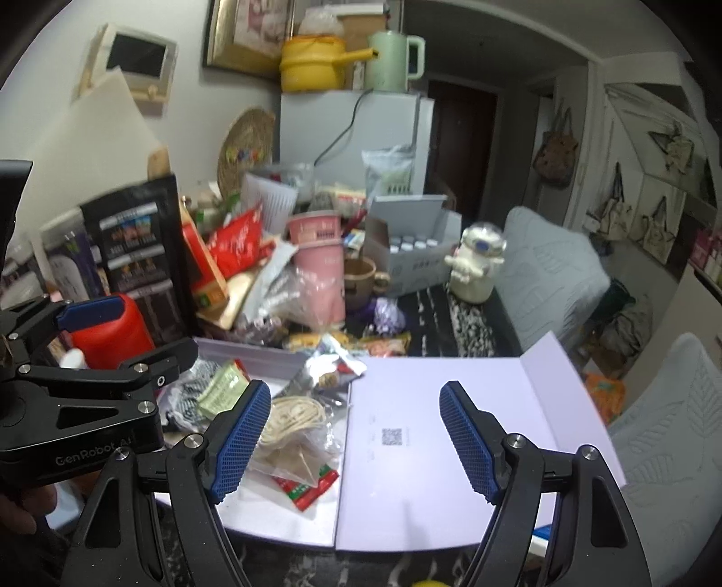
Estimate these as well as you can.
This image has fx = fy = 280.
**Question:** Find any box. Give the pixel, then the depth in cm.
**Answer:** [253, 515], 21.1 cm

**Question:** Depth of the point at [486, 523] from the viewer? Give it in cm.
**Answer:** 16.0 cm

